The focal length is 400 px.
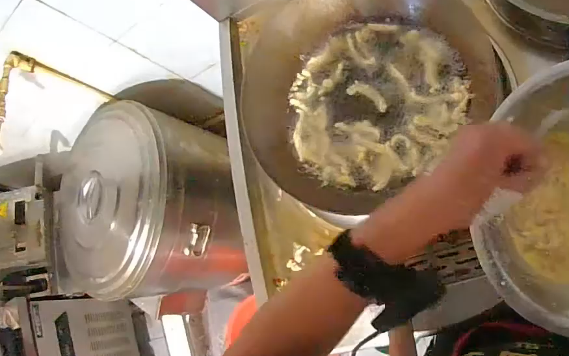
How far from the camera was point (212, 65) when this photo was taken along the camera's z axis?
1226 millimetres

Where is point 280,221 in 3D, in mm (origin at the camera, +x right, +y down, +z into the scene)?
(-9, 81, 747)

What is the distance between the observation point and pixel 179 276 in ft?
3.610

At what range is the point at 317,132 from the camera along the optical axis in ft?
2.141

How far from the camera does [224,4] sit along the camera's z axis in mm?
839

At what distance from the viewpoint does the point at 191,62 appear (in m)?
1.228

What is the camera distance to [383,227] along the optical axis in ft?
1.012

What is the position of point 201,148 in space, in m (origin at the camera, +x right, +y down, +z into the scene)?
(-0.213, -0.076, 0.999)

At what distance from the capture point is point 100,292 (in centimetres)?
102.3

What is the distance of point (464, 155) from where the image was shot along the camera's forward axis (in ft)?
0.932

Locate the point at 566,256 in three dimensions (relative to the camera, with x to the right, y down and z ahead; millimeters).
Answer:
(330, 89, 382)

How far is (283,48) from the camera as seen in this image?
73.4cm
